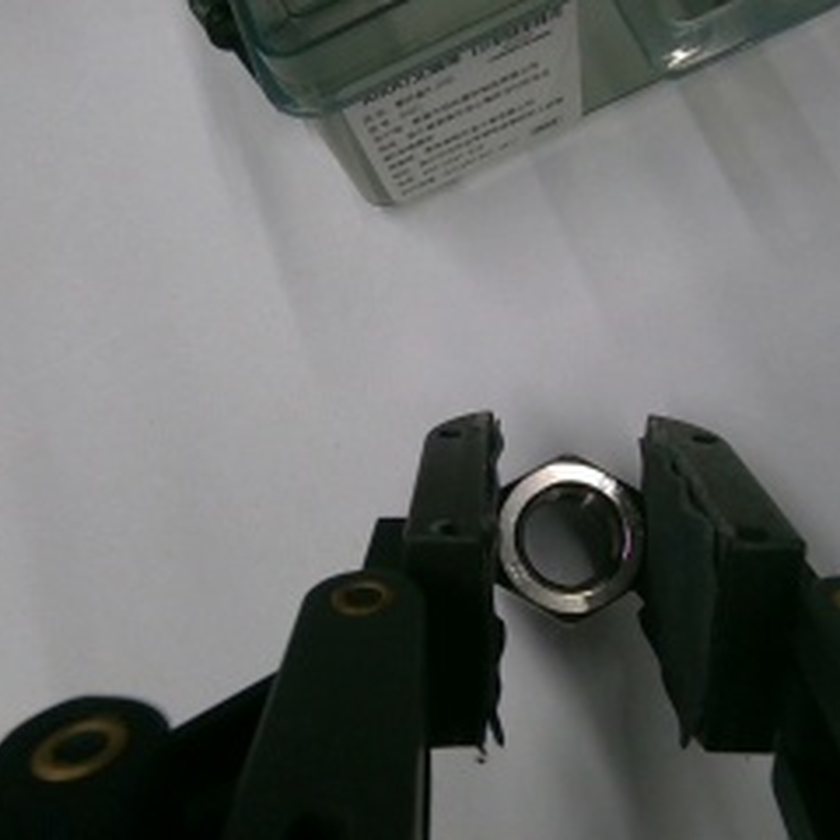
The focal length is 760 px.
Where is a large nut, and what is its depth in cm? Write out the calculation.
Position in the image: (568, 481)
Opposite edges: (572, 460), (572, 617)
Apparent span = 617 - 460 = 157 px
Physical span: about 1.8 cm
Distance from the camera = focal length * physical span / apparent span = 760 * 1.8 / 157 = 8.7 cm
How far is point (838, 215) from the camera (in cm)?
12.3
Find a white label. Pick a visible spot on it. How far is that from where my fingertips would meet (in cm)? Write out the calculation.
Where the fingertips would meet: pixel (552, 464), depth: about 11.2 cm
White label: pixel (491, 96), depth: about 11.4 cm
Forward = object depth - fingertip depth = 11.4 - 11.2 = 0.2 cm
Right of the fingertips: about -0.9 cm
Down from the fingertips: about -5.5 cm
Distance = sqrt(forward^2 + right^2 + down^2) = sqrt(0.2^2 + (-0.9)^2 + (-5.5)^2) = 5.6 cm
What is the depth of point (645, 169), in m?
0.130
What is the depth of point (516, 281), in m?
0.129
